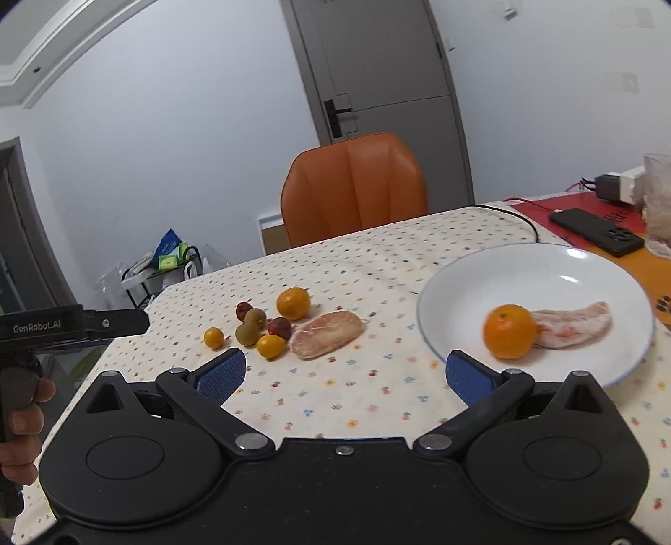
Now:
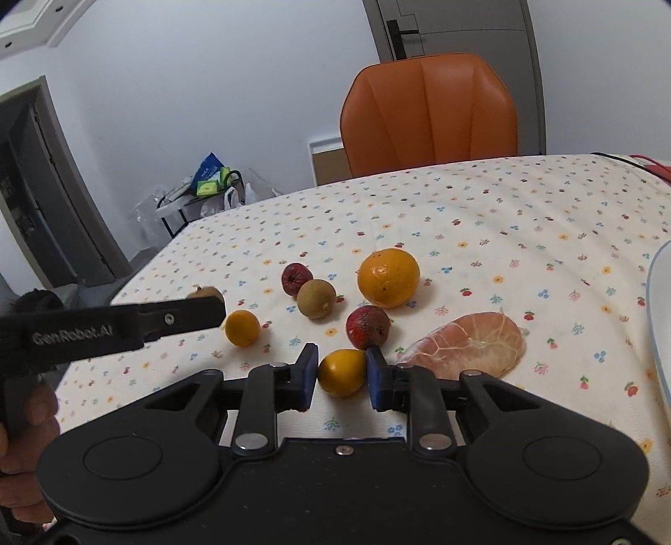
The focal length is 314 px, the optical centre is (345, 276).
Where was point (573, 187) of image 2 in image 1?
[434, 236]
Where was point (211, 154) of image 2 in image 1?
[170, 230]
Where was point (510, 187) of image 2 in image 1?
[387, 244]
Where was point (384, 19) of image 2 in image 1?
[322, 100]
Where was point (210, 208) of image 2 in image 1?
[171, 281]
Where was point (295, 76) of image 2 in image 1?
[244, 157]
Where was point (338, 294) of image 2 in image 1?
[268, 317]
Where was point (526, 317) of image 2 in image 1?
[370, 315]
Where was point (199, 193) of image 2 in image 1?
[161, 267]
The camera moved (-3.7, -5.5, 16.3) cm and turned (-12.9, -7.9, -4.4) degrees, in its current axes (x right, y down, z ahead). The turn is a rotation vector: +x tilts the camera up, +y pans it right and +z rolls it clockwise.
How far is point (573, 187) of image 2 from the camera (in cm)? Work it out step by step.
Same point in image 1: (434, 236)
Lens distortion: too large to triangulate
Depth ≈ 26.6 cm
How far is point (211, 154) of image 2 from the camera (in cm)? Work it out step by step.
Same point in image 1: (170, 230)
Lens distortion: too large to triangulate
Depth ≈ 179.9 cm
